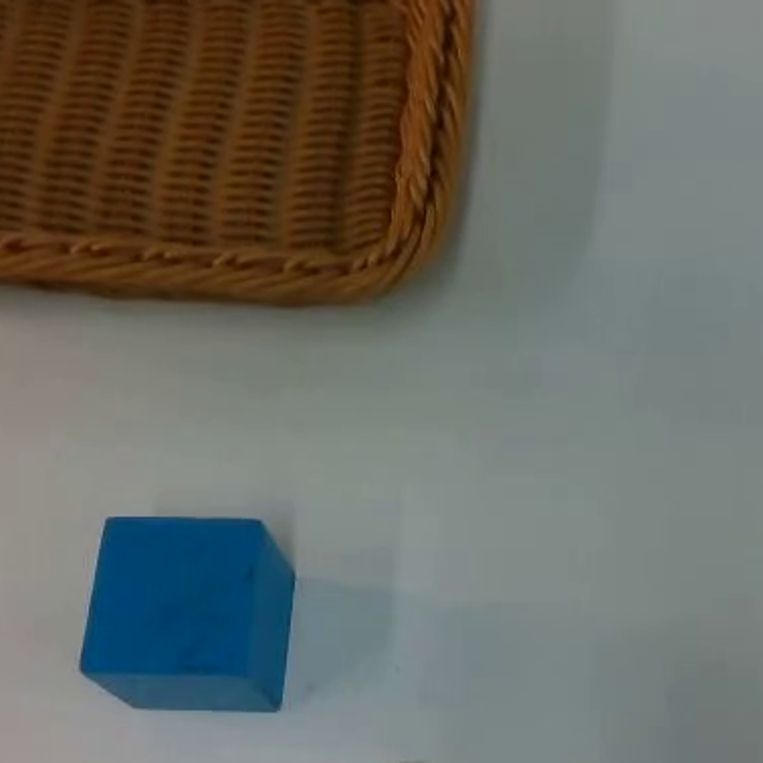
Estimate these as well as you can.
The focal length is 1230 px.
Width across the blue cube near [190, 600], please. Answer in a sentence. Side to side, the width of the blue cube near [190, 600] is about 6.2 cm.
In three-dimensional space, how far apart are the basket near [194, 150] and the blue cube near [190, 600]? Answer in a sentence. The estimated distance from the blue cube near [190, 600] to the basket near [194, 150] is 20.0 cm.
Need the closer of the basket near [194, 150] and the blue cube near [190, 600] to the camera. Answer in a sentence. Of the two, the basket near [194, 150] and the blue cube near [190, 600], the one nearest the camera is the blue cube.
